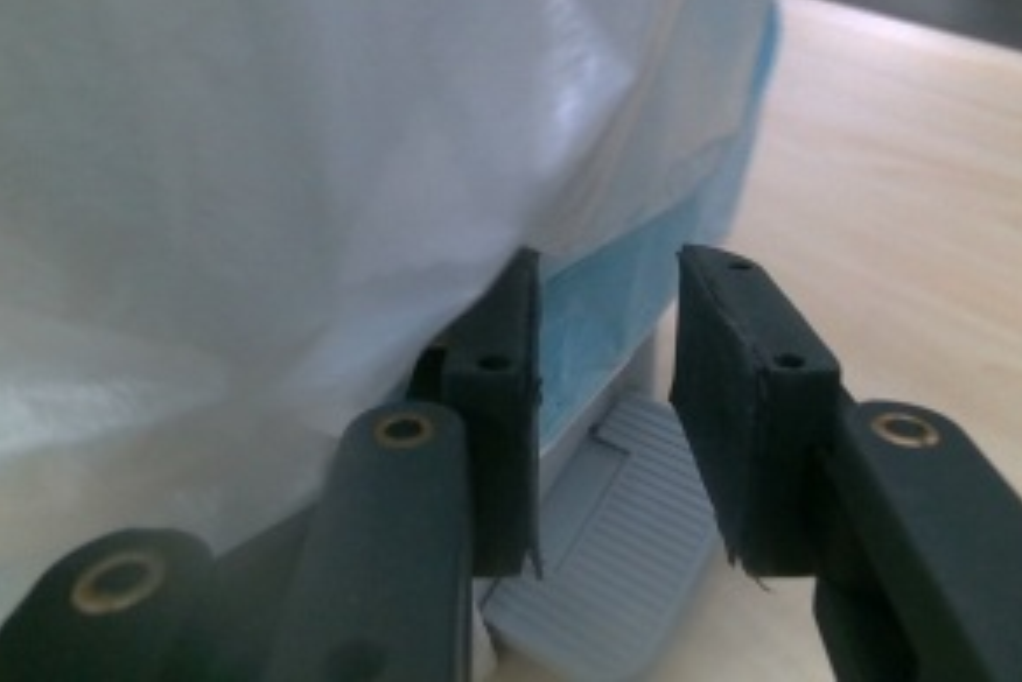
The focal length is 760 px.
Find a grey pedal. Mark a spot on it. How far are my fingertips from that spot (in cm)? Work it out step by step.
Where the fingertips would meet: pixel (601, 306), depth ≈ 11.2 cm
Grey pedal: pixel (596, 526), depth ≈ 21.1 cm
Ahead = object depth − fingertip depth = 21.1 − 11.2 = 9.9 cm
Right of the fingertips ≈ 0.7 cm
Down from the fingertips ≈ 6.7 cm
Distance = √(ahead² + right² + down²) = √(9.9² + 0.7² + 6.7²) = 12.0 cm
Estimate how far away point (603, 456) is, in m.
0.225
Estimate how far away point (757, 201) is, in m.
0.299
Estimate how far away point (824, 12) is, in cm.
40.0
